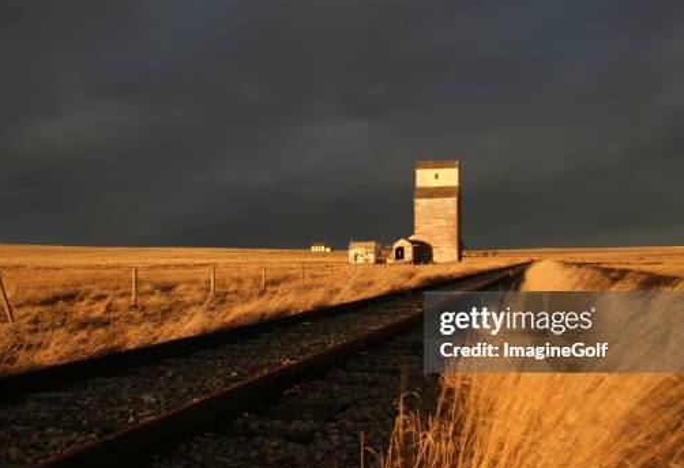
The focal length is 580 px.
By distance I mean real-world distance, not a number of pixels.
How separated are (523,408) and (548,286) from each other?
1447 centimetres

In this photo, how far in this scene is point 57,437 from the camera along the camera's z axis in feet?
14.1

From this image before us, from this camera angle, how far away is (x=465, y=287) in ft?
70.2

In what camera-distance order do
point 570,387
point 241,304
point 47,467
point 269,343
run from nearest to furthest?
point 47,467 < point 570,387 < point 269,343 < point 241,304

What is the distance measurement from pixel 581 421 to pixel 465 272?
3317 cm

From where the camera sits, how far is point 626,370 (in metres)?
4.98

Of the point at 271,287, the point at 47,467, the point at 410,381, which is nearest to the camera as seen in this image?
the point at 47,467

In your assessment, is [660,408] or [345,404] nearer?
[660,408]

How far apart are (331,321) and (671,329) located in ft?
23.4

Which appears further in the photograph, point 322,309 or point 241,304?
point 241,304

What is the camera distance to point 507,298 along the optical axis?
1538cm

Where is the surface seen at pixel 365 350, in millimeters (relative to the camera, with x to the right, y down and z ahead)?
(346, 1689, 8416)

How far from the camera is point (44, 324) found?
13.6 metres

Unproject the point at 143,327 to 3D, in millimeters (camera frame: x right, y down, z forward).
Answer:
(-4123, 1946, 12155)

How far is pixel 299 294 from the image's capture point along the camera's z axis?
19537mm

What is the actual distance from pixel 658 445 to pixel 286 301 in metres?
14.0

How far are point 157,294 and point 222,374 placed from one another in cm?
1529

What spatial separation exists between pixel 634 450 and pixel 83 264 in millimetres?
62821

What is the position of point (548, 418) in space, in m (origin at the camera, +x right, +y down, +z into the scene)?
(1.44, 1.29, 4.03)

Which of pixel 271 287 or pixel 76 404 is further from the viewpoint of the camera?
pixel 271 287

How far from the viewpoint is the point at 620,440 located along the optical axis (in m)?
3.66

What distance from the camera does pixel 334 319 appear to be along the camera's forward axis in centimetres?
1262

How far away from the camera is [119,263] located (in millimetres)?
70364
